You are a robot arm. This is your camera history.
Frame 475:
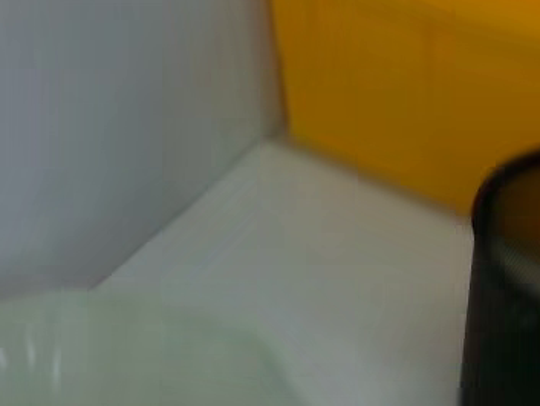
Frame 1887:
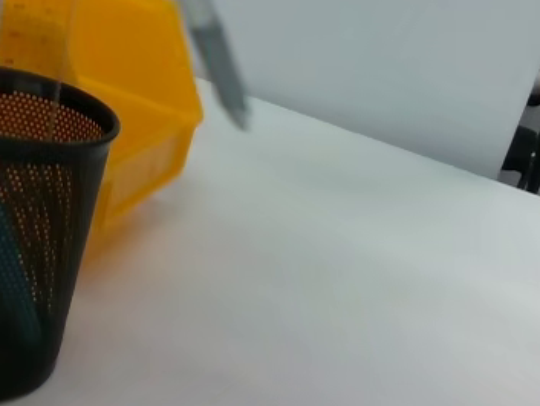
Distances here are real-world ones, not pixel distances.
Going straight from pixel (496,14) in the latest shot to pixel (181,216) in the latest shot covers 0.389 m.
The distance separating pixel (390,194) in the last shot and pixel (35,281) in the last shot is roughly 0.405 m.
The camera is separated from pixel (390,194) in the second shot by 0.697 m.
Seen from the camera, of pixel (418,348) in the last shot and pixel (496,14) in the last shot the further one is pixel (496,14) in the last shot.
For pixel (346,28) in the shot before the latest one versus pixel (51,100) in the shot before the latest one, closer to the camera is pixel (51,100) in the shot before the latest one.
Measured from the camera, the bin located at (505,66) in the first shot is 0.383 m away.
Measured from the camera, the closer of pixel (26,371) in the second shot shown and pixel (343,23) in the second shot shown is pixel (26,371) in the second shot shown.
